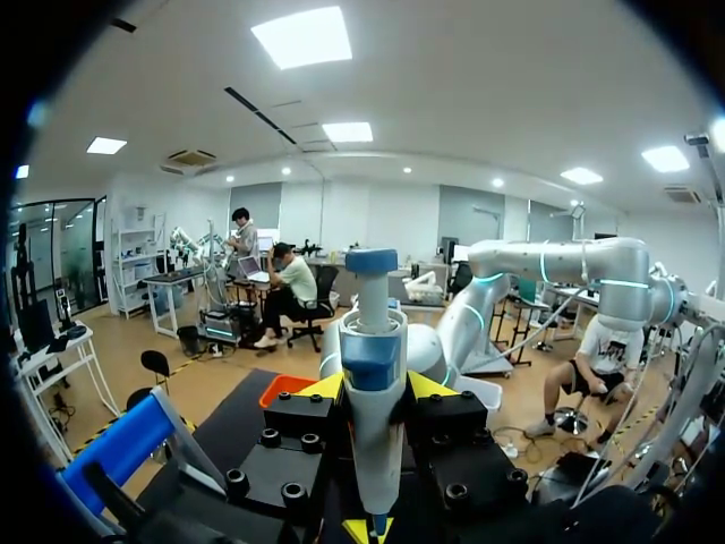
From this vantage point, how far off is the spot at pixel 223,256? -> 2.825 m
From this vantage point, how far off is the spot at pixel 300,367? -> 2.147 m
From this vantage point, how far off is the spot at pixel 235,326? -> 2.324 m
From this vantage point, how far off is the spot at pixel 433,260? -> 5.260 m
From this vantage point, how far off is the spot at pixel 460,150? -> 2.987 m
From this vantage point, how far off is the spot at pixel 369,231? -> 5.151 m
